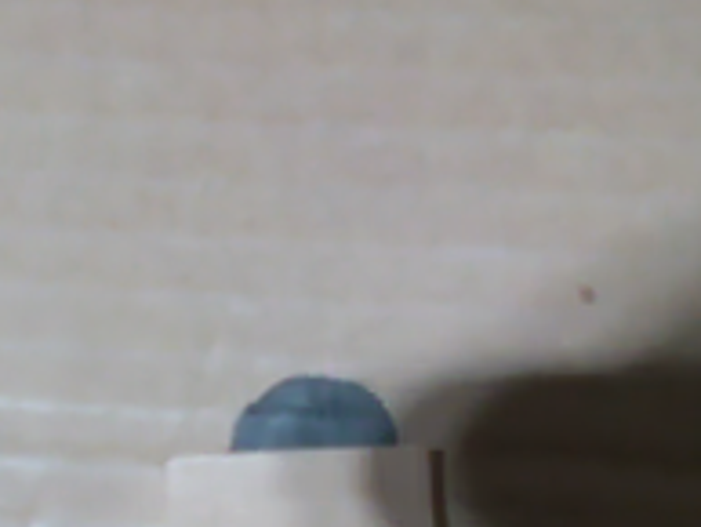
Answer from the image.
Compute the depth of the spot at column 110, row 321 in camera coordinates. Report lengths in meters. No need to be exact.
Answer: 0.22 meters
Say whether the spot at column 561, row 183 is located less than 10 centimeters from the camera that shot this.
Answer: nope
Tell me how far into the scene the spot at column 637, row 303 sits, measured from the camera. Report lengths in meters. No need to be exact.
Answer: 0.23 meters
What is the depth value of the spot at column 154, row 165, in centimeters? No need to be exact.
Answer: 23 centimeters
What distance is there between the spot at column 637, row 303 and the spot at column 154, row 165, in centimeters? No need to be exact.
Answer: 7 centimeters
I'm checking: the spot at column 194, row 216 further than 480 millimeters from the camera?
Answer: nope
